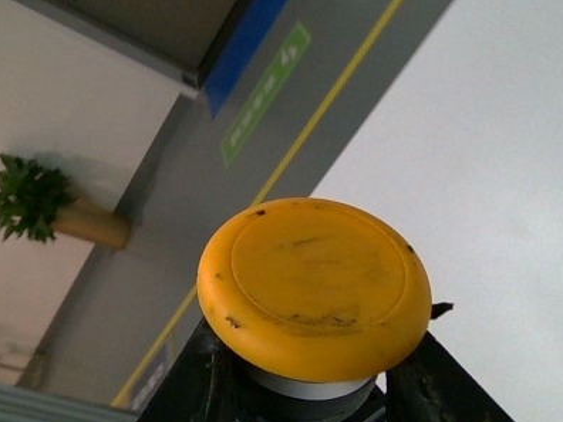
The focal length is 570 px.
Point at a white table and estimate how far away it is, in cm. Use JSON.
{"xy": [542, 206], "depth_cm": 29.6}
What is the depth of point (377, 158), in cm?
44.4
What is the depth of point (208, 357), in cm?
7.9
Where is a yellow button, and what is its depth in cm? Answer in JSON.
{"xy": [314, 284], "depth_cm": 8.3}
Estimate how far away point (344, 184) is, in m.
0.47
